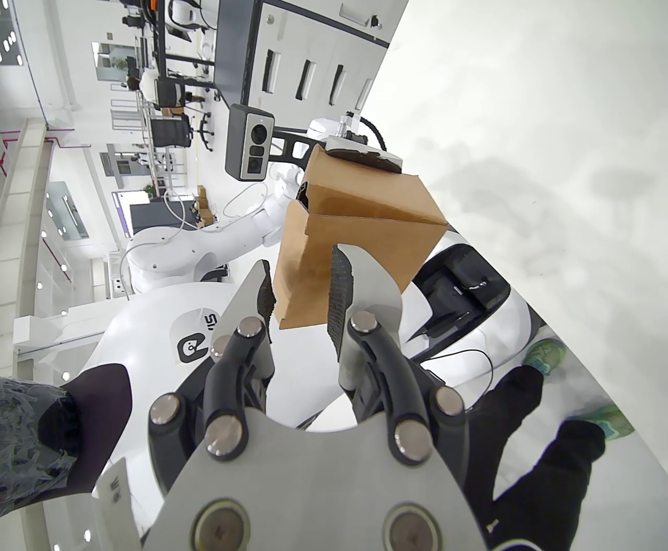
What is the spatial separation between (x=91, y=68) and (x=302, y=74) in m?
6.132

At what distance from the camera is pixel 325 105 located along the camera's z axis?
99.7 centimetres

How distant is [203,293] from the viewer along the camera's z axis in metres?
0.344

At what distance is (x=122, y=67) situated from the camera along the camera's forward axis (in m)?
4.292

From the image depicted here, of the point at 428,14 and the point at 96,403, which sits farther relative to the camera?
the point at 428,14

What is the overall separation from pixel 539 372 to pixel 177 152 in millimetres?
5755

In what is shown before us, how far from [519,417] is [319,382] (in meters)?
0.892

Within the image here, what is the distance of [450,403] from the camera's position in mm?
69

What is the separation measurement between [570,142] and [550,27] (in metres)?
0.188

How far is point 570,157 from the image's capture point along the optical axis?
14.52 inches

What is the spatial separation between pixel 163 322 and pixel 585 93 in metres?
0.683

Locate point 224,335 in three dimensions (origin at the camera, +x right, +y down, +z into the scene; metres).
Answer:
(-0.035, 0.023, 0.086)

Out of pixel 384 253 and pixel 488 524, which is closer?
pixel 384 253

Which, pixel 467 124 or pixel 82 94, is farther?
pixel 82 94

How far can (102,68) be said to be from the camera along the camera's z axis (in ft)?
13.741

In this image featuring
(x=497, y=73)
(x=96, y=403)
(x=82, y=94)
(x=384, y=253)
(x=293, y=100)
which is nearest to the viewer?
(x=384, y=253)

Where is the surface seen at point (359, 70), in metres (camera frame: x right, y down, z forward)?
(0.129, -0.770, 0.941)

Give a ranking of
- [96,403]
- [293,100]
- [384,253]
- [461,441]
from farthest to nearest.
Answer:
[293,100], [96,403], [384,253], [461,441]

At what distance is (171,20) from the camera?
1480 millimetres

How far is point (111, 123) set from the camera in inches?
188.81

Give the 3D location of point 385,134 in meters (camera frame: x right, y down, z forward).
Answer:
(0.157, -0.354, 0.654)

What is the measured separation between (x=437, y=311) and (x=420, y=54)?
91.0cm

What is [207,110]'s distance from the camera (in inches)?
145.42
